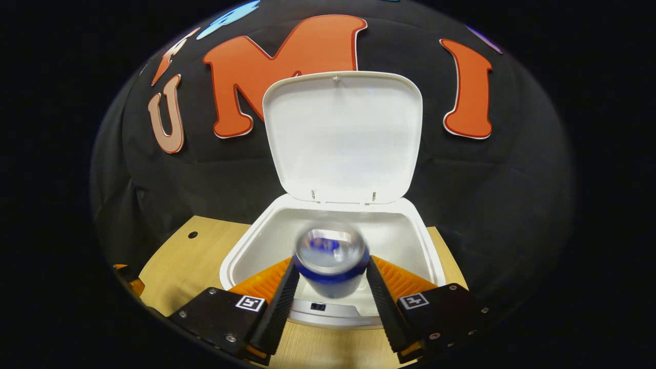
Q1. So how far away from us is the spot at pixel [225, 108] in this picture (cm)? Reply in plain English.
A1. The range from the camera to the spot at pixel [225, 108] is 25.2 cm.

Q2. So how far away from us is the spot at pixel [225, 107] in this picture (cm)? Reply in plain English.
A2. The photo places the spot at pixel [225, 107] at a depth of 25.1 cm.

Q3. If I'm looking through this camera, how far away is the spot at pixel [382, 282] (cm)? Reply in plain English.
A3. The distance between the camera and the spot at pixel [382, 282] comes out to 9.3 cm.

